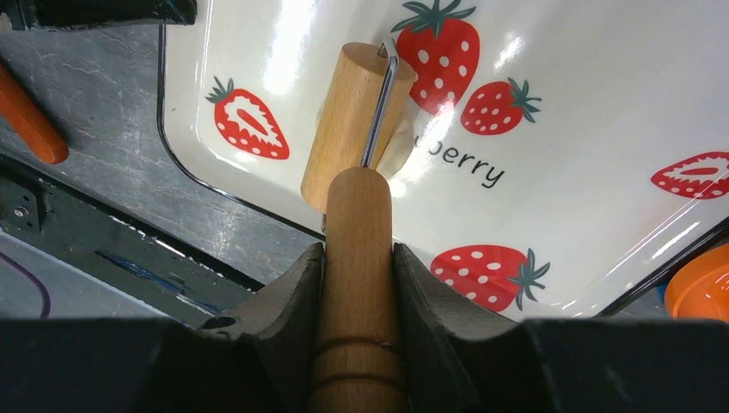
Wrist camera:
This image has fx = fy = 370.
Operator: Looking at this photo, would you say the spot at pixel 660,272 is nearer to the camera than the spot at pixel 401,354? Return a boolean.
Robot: False
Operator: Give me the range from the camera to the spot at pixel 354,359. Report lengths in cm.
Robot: 9.8 cm
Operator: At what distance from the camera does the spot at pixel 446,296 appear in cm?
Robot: 9.0 cm
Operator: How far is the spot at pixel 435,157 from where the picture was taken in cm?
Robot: 24.5 cm
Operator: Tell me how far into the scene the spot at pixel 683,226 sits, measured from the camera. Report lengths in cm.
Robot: 23.1 cm
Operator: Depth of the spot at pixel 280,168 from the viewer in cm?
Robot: 27.9 cm
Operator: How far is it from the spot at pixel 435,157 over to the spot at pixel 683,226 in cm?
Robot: 16.1 cm
